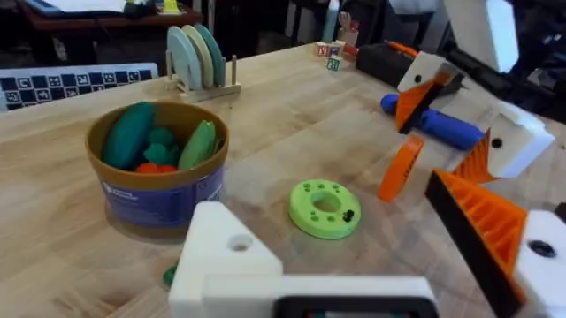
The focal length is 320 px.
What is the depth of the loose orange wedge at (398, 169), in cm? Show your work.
Real size ≈ 9.7 cm
Opposite edges: (383, 200), (416, 135)
Size in pixels = sqrt((416 - 383)^2 + (200 - 135)^2) = 73 px
Distance = focal length * real size / size in pixels = 320 * 9.7 / 73 = 42.5 cm
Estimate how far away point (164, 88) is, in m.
0.619
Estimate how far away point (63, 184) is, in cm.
38.3
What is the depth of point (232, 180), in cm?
43.2
